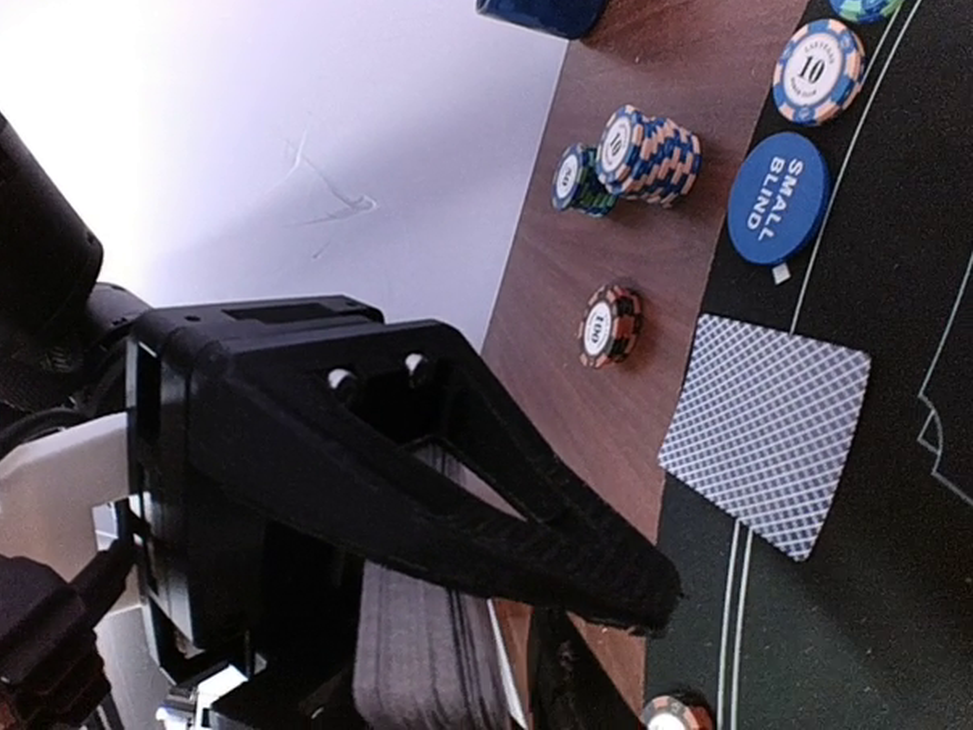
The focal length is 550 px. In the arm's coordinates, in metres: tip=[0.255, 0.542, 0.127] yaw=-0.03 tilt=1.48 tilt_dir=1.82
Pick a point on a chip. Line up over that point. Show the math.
Chip: pixel (820, 68)
Going straight down, the gripper lands at: (474, 631)
Error right in the image ≈ 0.108 m
Error up in the image ≈ 0.128 m
Image right, in the arm's axes = (cos(yaw), sin(yaw)) = (cos(-0.03), sin(-0.03)) = (1.000, -0.030)
Image up, in the arm's axes = (-sin(yaw), cos(yaw)) = (0.030, 1.000)
Move = error right × image right + error up × image up = 0.108 × (1.000, -0.030) + 0.128 × (0.030, 1.000) = (0.112, 0.125) m
New position = tip + move = (0.255, 0.542) + (0.112, 0.125) = (0.367, 0.667) m
Distance to move = √(0.112² + 0.125²) = 0.168 m
Already lined up (within 0.02 m)? 0.168 ≥ 0.02, so no
